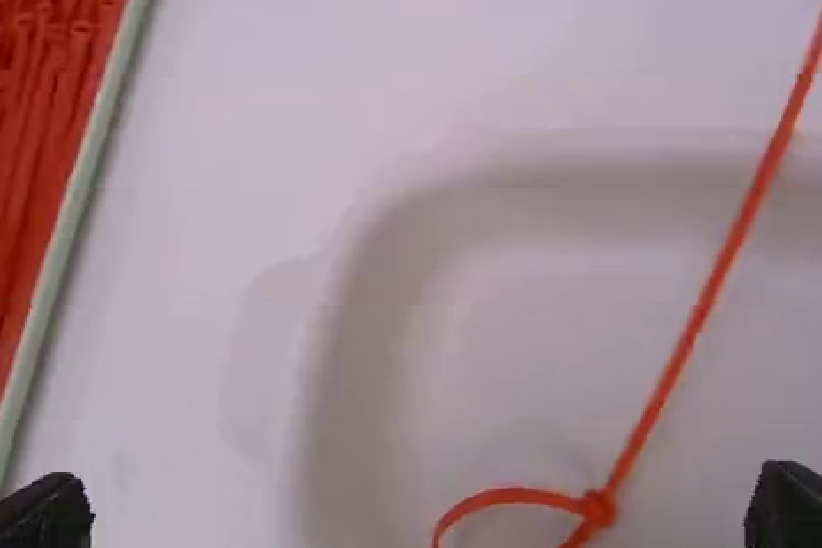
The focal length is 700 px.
how far the white dish at (381, 265) from gripper fingers
A rough figure will do.
=> Roughly 12 centimetres.
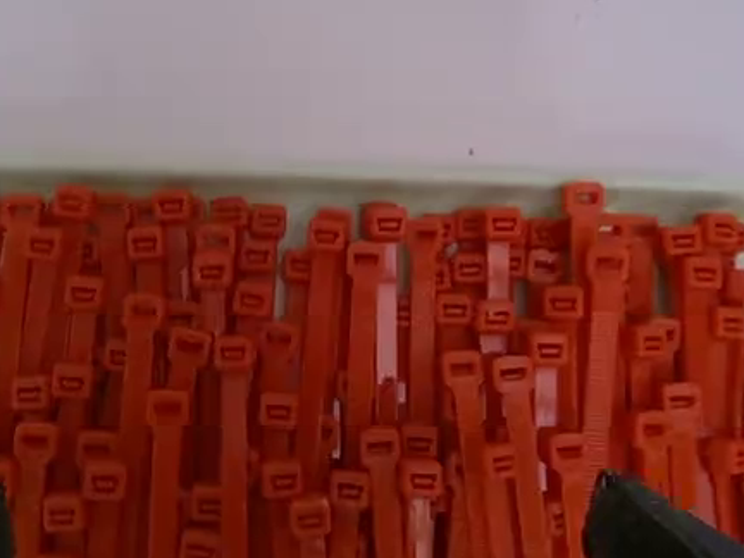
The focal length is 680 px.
how far the tray at (300, 178) from gripper fingers
A rough figure will do.
=> Roughly 9 centimetres.
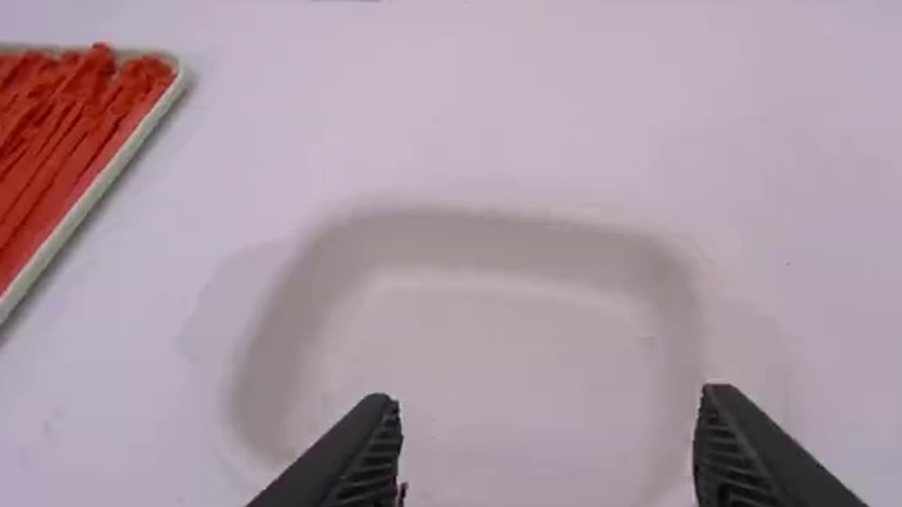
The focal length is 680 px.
how far the white dish at (508, 233) from gripper fingers
A rough figure will do.
=> Roughly 23 centimetres.
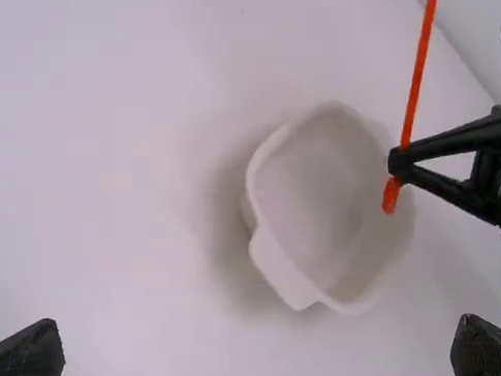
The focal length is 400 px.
how far the bowl at (283, 272) from gripper fingers
A rough figure will do.
=> Roughly 17 centimetres.
